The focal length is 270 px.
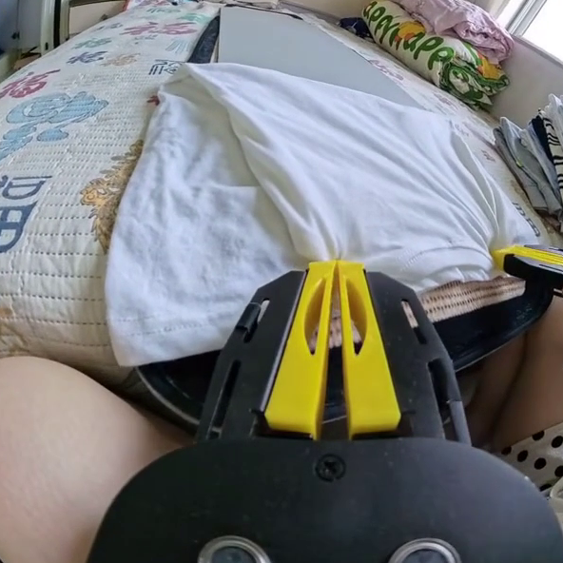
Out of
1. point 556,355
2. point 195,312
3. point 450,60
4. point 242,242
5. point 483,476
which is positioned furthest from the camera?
point 450,60

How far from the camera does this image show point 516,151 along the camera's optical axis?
2.128 ft

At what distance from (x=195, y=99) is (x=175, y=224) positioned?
253 millimetres

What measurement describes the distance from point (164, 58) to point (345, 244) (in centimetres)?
61.7

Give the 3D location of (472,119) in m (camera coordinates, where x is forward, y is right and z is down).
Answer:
(1.001, 0.985, -0.868)

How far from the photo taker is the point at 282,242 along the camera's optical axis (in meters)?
0.243

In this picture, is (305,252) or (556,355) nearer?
(305,252)

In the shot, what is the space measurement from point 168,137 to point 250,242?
0.622 feet

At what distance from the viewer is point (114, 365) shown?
0.685 ft

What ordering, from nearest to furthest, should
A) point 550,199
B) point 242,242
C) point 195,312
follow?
1. point 195,312
2. point 242,242
3. point 550,199

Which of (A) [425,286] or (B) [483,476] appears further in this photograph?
(A) [425,286]

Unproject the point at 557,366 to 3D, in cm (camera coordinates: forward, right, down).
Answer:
(28.2, 46.2, 16.7)

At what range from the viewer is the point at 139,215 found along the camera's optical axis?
223mm

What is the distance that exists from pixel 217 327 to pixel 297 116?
0.323 metres

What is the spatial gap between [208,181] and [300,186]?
3.79 inches

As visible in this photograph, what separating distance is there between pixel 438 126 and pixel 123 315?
0.693 meters

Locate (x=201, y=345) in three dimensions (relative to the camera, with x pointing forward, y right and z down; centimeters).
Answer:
(18.9, -5.9, 4.6)

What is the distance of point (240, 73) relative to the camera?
1.227ft

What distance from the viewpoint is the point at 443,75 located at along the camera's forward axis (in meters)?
1.227

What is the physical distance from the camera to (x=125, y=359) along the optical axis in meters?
0.173

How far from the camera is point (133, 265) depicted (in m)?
0.199

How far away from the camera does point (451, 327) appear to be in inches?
10.21
